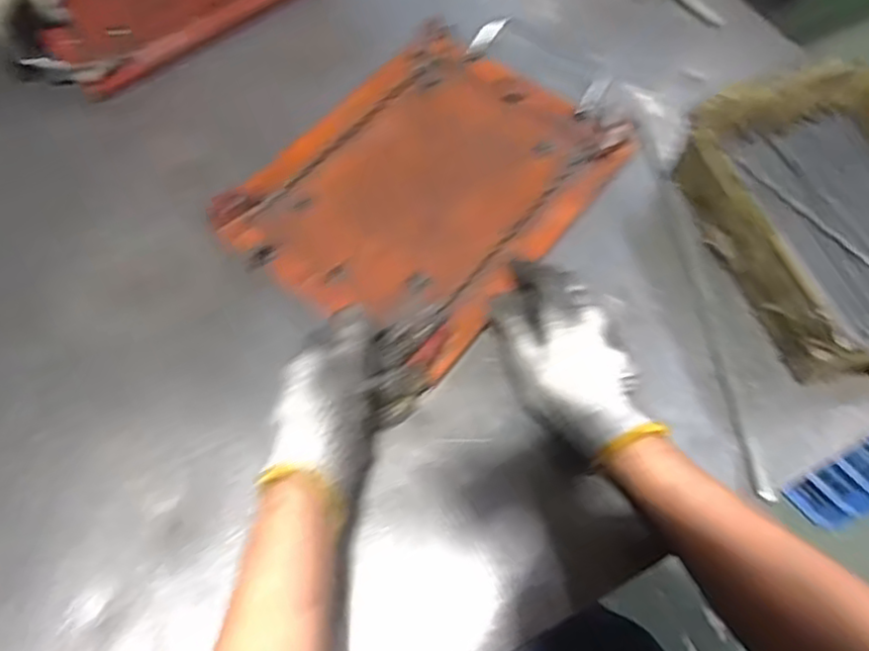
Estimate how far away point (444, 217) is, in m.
0.571
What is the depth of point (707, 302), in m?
0.536
